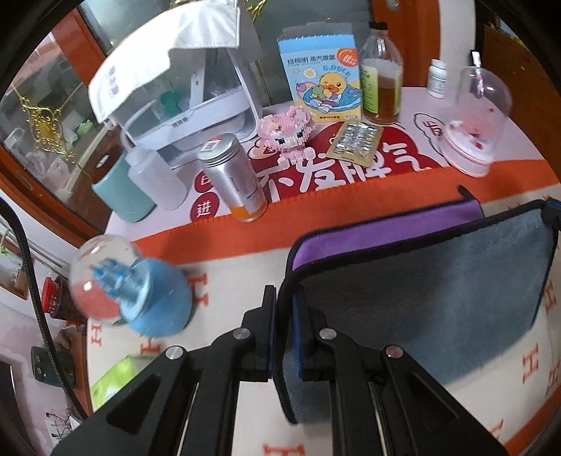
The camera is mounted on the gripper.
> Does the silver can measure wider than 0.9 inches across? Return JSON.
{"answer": true}
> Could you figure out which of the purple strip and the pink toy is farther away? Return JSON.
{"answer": "pink toy"}
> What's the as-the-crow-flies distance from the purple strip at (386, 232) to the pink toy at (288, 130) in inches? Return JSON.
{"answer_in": 7.3}
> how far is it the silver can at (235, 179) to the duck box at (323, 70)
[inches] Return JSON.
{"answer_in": 9.3}
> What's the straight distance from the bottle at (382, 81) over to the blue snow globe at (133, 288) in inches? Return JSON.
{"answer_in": 17.4}
